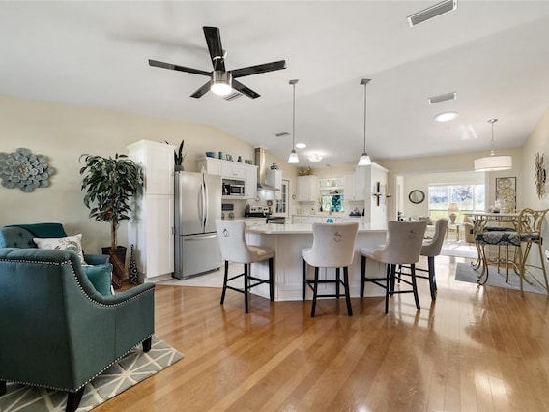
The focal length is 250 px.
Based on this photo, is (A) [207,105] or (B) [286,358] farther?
(A) [207,105]

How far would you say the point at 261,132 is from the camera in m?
6.00

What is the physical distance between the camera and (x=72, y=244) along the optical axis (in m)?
3.14

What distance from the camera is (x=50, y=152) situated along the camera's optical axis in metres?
3.67

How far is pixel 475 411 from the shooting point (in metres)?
1.59

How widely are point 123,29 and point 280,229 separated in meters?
2.77

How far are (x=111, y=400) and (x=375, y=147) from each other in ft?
22.2

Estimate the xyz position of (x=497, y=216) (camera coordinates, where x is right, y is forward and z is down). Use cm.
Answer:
(364, 427, 17)

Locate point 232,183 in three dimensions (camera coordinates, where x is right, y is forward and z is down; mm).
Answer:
(-1000, 5928, -535)

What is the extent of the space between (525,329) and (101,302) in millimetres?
3877

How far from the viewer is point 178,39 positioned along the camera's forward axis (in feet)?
8.90

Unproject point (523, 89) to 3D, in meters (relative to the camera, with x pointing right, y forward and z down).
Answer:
(3.69, 3.88, -1.73)

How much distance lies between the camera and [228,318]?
2.82 metres

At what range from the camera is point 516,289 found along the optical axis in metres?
3.88

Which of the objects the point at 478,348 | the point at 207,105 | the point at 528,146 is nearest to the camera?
the point at 478,348

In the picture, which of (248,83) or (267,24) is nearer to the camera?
(267,24)

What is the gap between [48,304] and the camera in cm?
141

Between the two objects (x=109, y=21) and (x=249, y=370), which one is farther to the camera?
(x=109, y=21)

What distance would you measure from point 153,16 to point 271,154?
17.2 ft

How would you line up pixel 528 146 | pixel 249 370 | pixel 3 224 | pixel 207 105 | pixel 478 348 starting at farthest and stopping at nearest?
pixel 528 146
pixel 207 105
pixel 3 224
pixel 478 348
pixel 249 370

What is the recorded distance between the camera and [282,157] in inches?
302

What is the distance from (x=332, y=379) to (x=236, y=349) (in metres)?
0.84

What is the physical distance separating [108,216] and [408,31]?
14.7 ft
